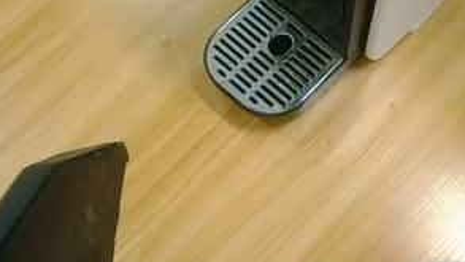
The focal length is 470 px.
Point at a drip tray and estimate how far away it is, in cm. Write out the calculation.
Location: (265, 57)
Opposite edges: (224, 24), (310, 96)
Size in the image = √((310 − 224)² + (96 − 24)²) = 112 px
Real size ≈ 8.2 cm
Depth = focal length × real size ÷ size in the image = 470 × 8.2 ÷ 112 = 34.4 cm
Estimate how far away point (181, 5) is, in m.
0.370
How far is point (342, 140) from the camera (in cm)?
34.1
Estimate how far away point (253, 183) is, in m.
0.333
